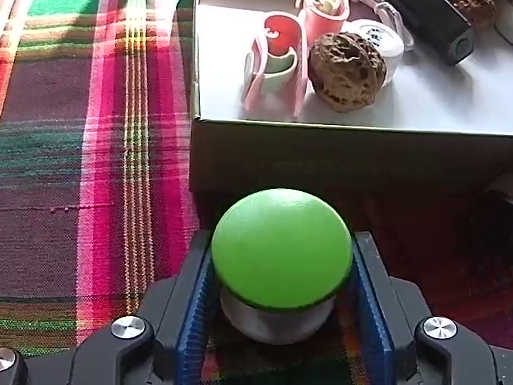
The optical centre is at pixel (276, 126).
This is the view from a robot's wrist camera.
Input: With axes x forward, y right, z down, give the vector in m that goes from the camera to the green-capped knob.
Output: [0.102, 0.000, 0.027]
